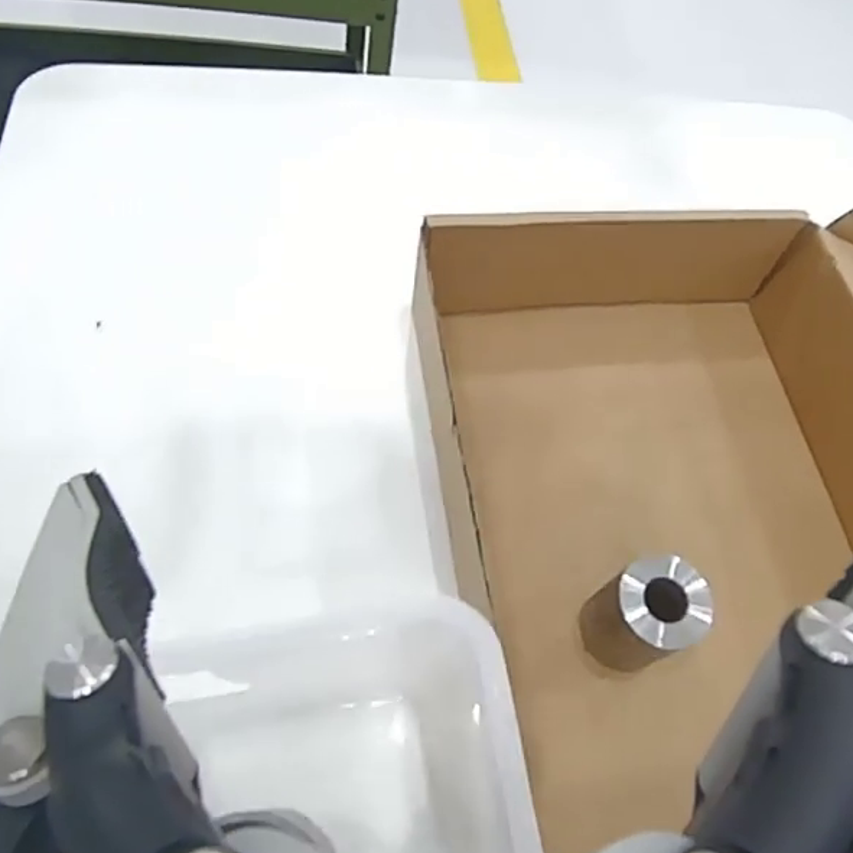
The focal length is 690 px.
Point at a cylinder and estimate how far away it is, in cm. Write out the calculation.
Pixel: (644, 615)
Opposite edges: (625, 567), (664, 655)
Apparent span = sqrt((664 - 625)**2 + (655 - 567)**2) = 96 px
True span ~ 3.5 cm
Depth = focal length * true span / apparent span = 690 * 3.5 / 96 = 25.2 cm
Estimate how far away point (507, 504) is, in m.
0.325
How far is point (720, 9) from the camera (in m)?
1.767
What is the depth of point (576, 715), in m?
0.285
